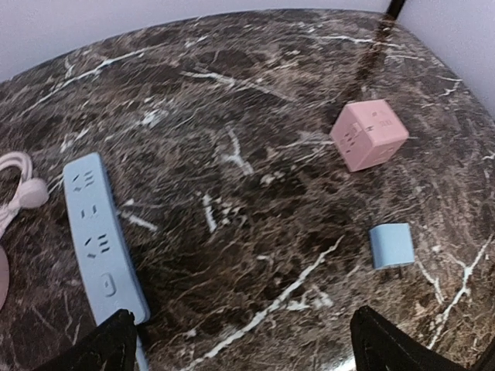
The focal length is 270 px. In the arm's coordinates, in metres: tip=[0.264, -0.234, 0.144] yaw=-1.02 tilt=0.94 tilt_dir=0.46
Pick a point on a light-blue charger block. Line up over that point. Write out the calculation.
Light-blue charger block: at (392, 249)
Going straight down, the gripper lands at: (228, 325)
Offset right in the picture ≈ 0.156 m
Offset up in the picture ≈ 0.058 m
Picture right, in the arm's axes = (cos(yaw), sin(yaw)) = (cos(-1.02), sin(-1.02)) = (0.523, -0.852)
Picture up, in the arm's axes = (-sin(yaw), cos(yaw)) = (0.852, 0.523)
Move = offset right × picture right + offset up × picture up = 0.156 × (0.523, -0.852) + 0.058 × (0.852, 0.523) = (0.131, -0.103) m
Goal = tip + move = (0.264, -0.234) + (0.131, -0.103) = (0.395, -0.337) m
Distance to move = √(0.131² + (-0.103)²) = 0.167 m
Lined up already (within 0.02 m)? 0.167 ≥ 0.02, so no
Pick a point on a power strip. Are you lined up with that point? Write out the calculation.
Power strip: at (112, 286)
Going straight down, the gripper lands at: (228, 325)
Offset right in the picture ≈ -0.095 m
Offset up in the picture ≈ 0.024 m
Picture right, in the arm's axes = (cos(yaw), sin(yaw)) = (cos(-1.02), sin(-1.02)) = (0.523, -0.852)
Picture up, in the arm's axes = (-sin(yaw), cos(yaw)) = (0.852, 0.523)
Move = offset right × picture right + offset up × picture up = -0.095 × (0.523, -0.852) + 0.024 × (0.852, 0.523) = (-0.029, 0.093) m
Goal = tip + move = (0.264, -0.234) + (-0.029, 0.093) = (0.235, -0.141) m
Distance to move = √((-0.029)² + 0.093²) = 0.097 m
Lined up (within 0.02 m)? 0.097 ≥ 0.02, so no
